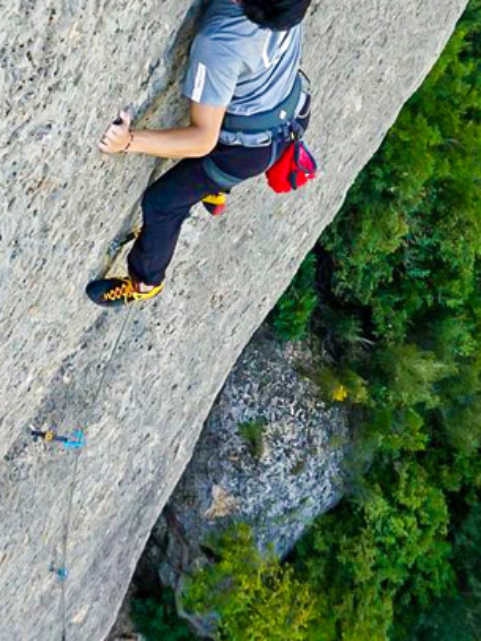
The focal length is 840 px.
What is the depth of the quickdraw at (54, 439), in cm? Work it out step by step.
Edge pixels: (30, 436), (85, 440)
Actual size ≈ 25.7 cm
Apparent size = √((85 − 30)² + (440 − 436)²) = 55 px
Distance = focal length × actual size ÷ apparent size = 840 × 25.7 ÷ 55 = 392.5 cm
